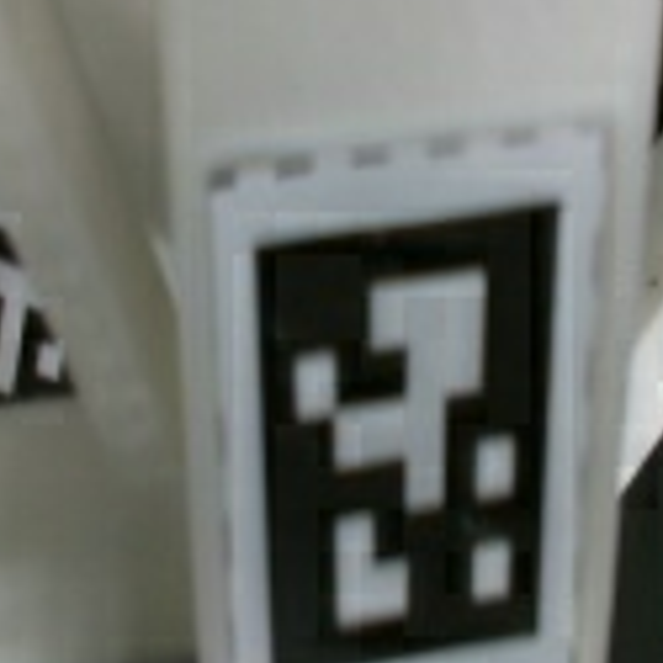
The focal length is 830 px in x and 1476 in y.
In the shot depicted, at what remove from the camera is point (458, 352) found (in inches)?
2.65

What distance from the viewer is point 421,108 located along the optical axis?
0.204ft

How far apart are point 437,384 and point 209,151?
2.1cm

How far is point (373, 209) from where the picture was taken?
0.06 meters

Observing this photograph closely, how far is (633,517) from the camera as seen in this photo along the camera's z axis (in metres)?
0.28

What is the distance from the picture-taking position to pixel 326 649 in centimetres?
7.3

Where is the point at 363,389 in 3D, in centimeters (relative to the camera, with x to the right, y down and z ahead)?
(0.3, 0.3, 6.7)

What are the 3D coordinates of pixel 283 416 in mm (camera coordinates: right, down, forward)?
(-4, 4, 67)

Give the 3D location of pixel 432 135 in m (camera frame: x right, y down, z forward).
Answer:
(0.008, -0.008, 0.063)

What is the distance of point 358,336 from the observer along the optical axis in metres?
0.07

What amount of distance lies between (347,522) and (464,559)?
0.01 metres

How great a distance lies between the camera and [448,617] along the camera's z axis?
7.3 centimetres

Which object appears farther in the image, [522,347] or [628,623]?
[628,623]

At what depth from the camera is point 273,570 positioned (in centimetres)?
7.0

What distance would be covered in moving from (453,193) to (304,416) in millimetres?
15

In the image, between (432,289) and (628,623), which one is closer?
(432,289)

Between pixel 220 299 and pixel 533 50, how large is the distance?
26 mm

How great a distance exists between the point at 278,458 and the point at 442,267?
1.6 centimetres

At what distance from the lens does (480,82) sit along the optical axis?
6.2 cm
